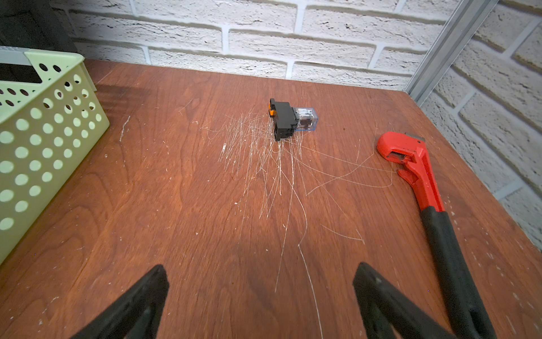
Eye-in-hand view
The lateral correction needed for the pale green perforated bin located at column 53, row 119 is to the left.
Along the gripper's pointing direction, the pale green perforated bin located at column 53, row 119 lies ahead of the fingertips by 0.127 m.
